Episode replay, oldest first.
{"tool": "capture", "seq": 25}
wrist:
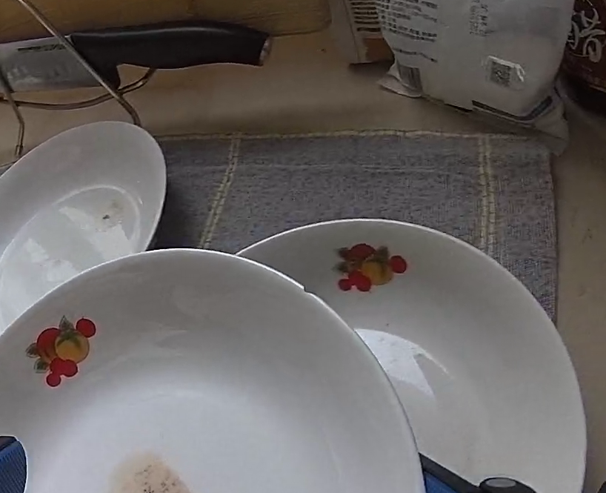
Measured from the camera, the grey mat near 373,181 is 0.28 m away.
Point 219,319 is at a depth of 0.16 m.
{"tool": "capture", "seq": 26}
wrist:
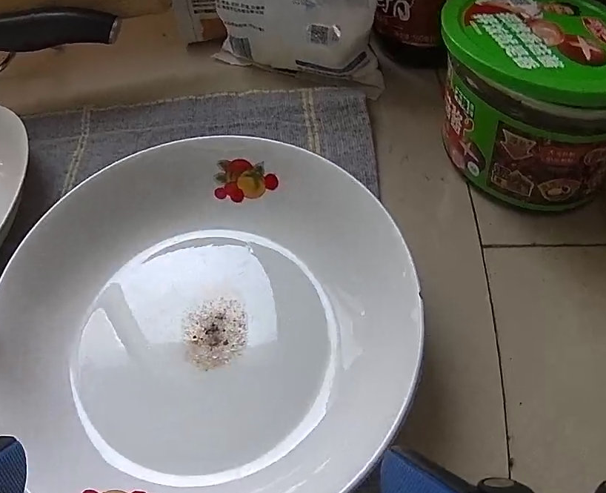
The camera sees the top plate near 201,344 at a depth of 0.23 m.
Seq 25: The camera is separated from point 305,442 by 0.14 m.
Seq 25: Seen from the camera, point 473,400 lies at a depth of 0.19 m.
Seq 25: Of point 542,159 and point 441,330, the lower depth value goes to point 441,330.
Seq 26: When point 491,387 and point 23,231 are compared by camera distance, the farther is point 23,231.
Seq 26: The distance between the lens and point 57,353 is 0.22 m.
